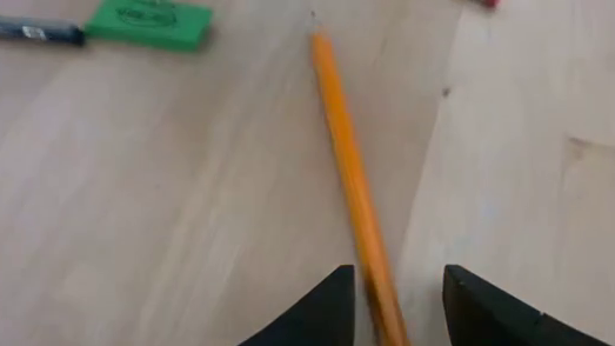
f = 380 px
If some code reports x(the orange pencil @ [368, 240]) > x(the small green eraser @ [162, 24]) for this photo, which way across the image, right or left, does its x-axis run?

right

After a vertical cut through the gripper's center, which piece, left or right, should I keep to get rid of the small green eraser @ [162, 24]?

right

